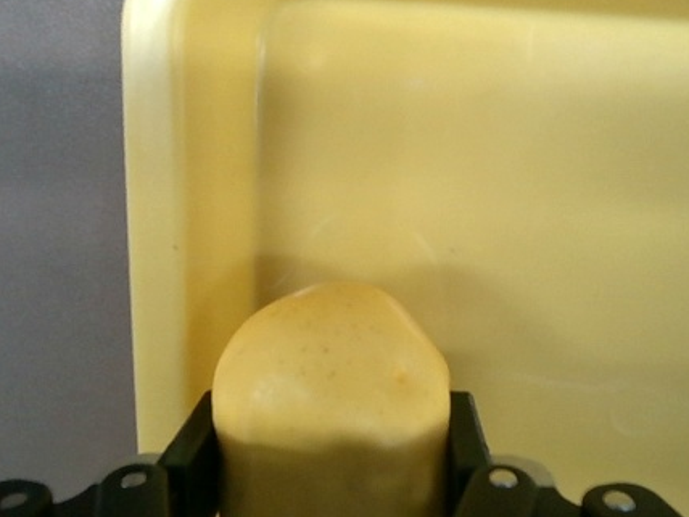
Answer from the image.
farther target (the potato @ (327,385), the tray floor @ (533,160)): The tray floor.
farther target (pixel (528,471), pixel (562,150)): Pixel (562,150).
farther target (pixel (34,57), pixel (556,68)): Pixel (34,57).
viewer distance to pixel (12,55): 0.175 meters.
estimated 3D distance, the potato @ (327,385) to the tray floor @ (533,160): 0.078 meters.
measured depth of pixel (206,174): 0.159 meters.
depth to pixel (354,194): 0.166 meters.
